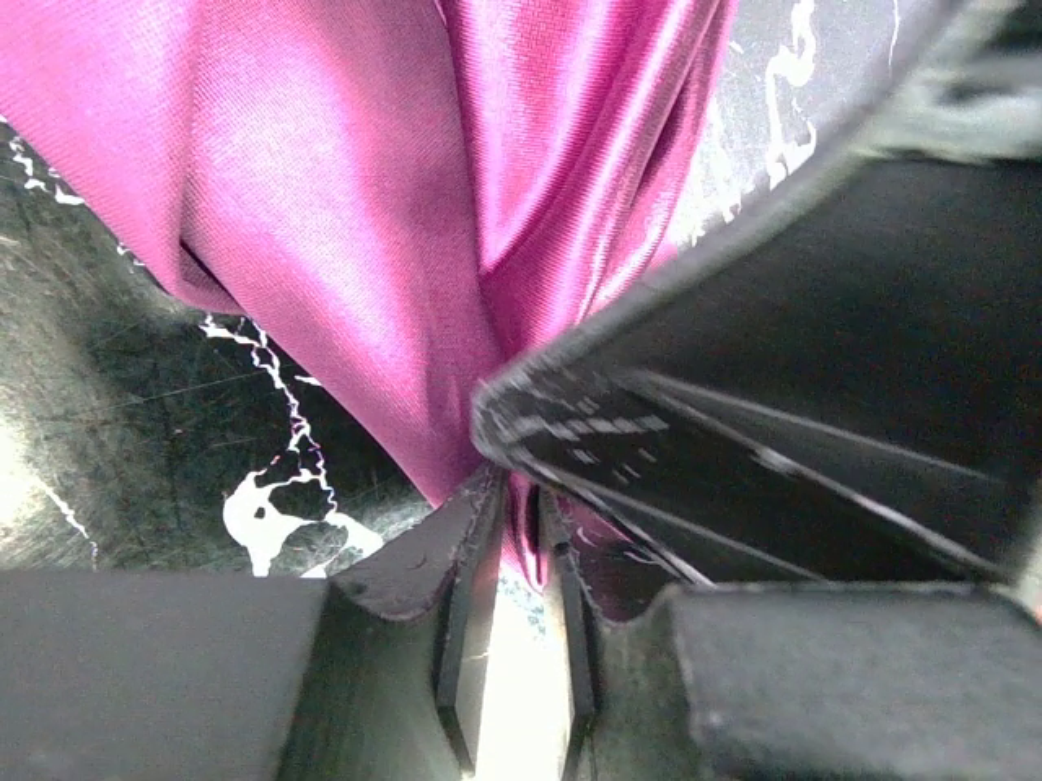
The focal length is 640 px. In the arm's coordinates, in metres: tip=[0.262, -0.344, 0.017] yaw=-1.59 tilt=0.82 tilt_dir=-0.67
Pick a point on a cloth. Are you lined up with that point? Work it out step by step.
Cloth: pixel (417, 186)
Where the gripper would land if lowered vertically: (501, 470)
Offset right in the picture ~ -0.022 m
Offset up in the picture ~ 0.065 m
Picture right, in the arm's axes = (cos(yaw), sin(yaw)) = (cos(-1.59), sin(-1.59)) = (-0.019, -1.000)
Picture up, in the arm's axes = (-sin(yaw), cos(yaw)) = (1.000, -0.019)
Move = offset right * picture right + offset up * picture up = -0.022 * (-0.019, -1.000) + 0.065 * (1.000, -0.019) = (0.065, 0.021) m
Target = tip + move = (0.262, -0.344) + (0.065, 0.021) = (0.327, -0.323) m
Distance to move = sqrt(0.065**2 + 0.021**2) = 0.068 m
Lined up (within 0.02 m)? 0.068 >= 0.02, so no
